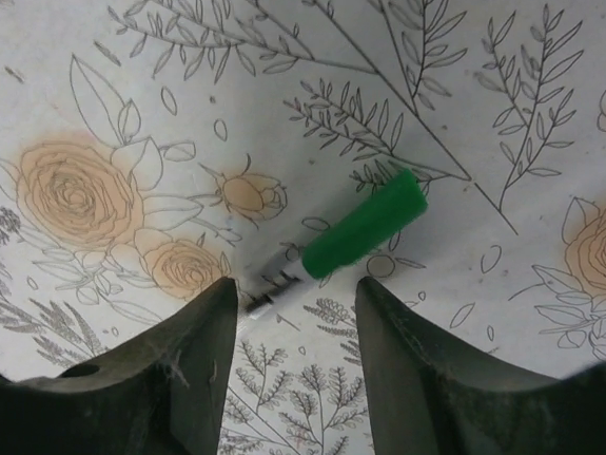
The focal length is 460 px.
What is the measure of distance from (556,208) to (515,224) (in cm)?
1.2

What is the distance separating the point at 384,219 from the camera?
127 mm

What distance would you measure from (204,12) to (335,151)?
4.8 cm

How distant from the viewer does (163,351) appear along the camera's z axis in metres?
0.084

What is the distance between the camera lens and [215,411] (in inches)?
4.53

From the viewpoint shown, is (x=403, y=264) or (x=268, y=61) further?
(x=403, y=264)

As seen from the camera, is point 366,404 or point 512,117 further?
point 366,404

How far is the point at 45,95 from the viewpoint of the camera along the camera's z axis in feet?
0.408

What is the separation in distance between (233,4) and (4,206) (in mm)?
101

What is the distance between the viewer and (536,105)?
11.5cm

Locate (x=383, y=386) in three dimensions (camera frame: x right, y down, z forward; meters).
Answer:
(0.018, 0.036, 0.103)

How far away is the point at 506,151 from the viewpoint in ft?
0.401

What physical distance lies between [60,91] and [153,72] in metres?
0.028

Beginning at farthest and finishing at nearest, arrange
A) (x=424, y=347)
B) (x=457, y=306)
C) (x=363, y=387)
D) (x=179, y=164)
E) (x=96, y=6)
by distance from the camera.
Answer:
(x=363, y=387) > (x=457, y=306) > (x=179, y=164) > (x=96, y=6) > (x=424, y=347)

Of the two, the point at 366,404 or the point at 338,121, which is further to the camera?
the point at 366,404

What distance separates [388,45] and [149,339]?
8.6cm

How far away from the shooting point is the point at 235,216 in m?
0.141

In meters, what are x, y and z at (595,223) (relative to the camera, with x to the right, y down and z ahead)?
(0.085, -0.001, 0.132)

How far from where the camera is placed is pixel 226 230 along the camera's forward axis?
0.144m

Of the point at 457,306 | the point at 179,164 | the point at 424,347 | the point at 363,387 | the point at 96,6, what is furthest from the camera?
the point at 363,387

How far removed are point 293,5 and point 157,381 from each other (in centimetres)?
8.7

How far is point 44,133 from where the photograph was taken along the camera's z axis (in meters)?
0.131

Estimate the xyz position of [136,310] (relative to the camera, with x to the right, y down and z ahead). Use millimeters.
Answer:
(-62, 31, 168)
